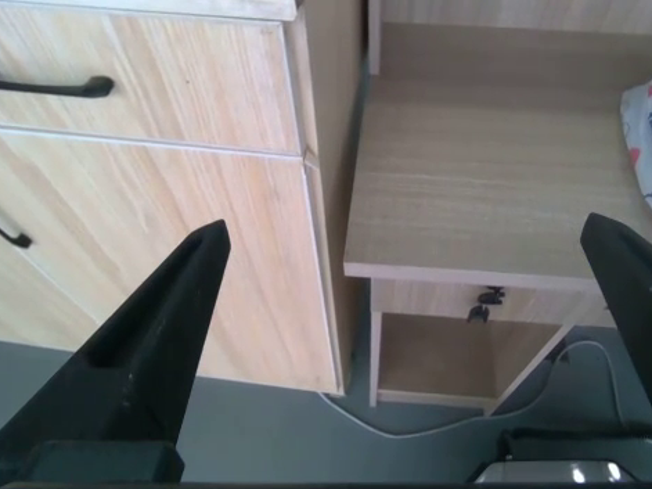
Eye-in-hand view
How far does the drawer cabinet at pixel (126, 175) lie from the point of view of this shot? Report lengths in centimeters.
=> That's 49.8 cm.
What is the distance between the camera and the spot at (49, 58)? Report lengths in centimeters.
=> Its depth is about 38.8 cm.
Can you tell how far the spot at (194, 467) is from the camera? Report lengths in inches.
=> The camera is 41.2 in from the spot at (194, 467).
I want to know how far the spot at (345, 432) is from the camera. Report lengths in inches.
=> Its depth is about 42.0 in.
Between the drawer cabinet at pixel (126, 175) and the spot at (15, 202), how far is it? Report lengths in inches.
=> About 7.5 in.
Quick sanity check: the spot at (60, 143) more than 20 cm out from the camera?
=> Yep.
